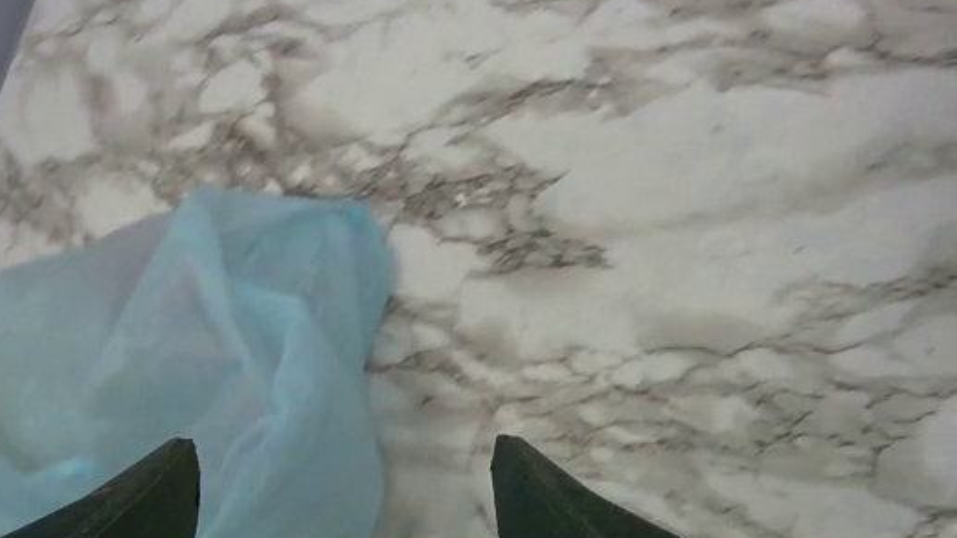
Q1. Is 400 mm more than the distance from the fingertips to the bag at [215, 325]?
A1. yes

